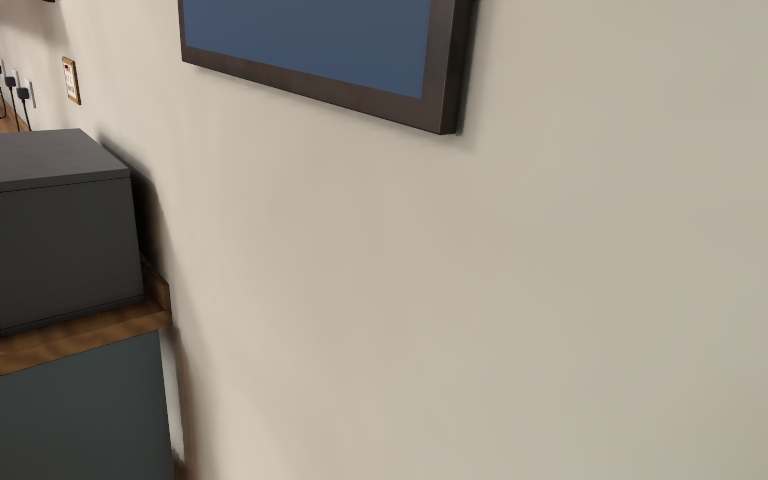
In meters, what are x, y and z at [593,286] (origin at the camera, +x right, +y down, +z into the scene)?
(0.115, 0.026, 0.287)

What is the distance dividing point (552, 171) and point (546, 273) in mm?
60

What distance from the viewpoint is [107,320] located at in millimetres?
889

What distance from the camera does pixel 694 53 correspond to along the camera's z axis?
0.227m

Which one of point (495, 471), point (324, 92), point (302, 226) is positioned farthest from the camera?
point (302, 226)

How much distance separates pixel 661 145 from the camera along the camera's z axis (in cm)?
24.5

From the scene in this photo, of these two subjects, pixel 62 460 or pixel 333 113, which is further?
pixel 62 460

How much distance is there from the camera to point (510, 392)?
0.349 meters

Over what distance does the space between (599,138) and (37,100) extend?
6.114ft

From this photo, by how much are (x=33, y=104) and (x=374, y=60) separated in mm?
1756

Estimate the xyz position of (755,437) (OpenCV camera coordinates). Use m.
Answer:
(0.170, 0.090, 0.239)

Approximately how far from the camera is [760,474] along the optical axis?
24.1 cm

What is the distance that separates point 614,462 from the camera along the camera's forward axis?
29.9 cm

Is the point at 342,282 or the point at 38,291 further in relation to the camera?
the point at 38,291

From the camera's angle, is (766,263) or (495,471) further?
(495,471)

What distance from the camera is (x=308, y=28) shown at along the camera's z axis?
416 mm

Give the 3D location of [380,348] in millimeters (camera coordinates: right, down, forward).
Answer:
(-3, 95, 457)

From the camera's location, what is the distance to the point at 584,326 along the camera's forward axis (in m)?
0.296

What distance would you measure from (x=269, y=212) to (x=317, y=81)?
19.0 centimetres

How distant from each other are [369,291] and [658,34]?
290 mm

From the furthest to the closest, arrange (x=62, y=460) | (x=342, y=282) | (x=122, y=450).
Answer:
(x=122, y=450) → (x=62, y=460) → (x=342, y=282)

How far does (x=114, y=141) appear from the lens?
3.329ft

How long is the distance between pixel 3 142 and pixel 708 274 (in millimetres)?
1111
